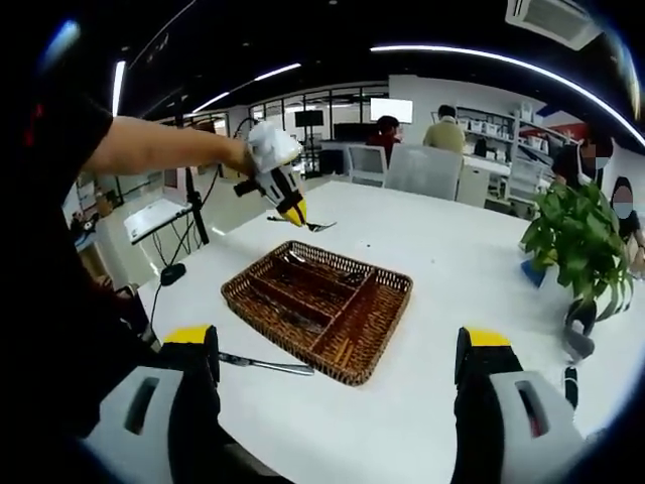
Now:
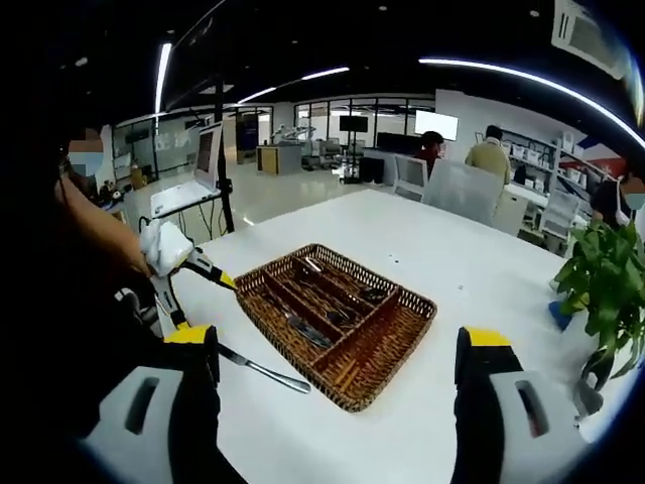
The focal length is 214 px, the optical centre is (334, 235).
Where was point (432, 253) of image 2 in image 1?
[401, 233]
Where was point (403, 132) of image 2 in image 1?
[359, 120]
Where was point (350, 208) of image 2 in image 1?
[316, 202]
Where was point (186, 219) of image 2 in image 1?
[161, 238]
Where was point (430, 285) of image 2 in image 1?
[403, 263]
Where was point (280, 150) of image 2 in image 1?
hidden
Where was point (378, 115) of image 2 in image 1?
[333, 106]
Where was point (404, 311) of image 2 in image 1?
[383, 288]
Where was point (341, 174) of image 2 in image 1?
[301, 170]
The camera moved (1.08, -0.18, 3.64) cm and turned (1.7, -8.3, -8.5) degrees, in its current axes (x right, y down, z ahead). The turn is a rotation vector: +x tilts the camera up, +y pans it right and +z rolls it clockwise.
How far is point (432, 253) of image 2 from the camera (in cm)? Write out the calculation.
Match in image 1: (401, 233)
Lens distortion: too large to triangulate
Depth by eye ≈ 62.5 cm
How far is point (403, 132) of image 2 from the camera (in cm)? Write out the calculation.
Match in image 1: (359, 120)
Lens distortion: too large to triangulate
Depth by eye ≈ 523.9 cm
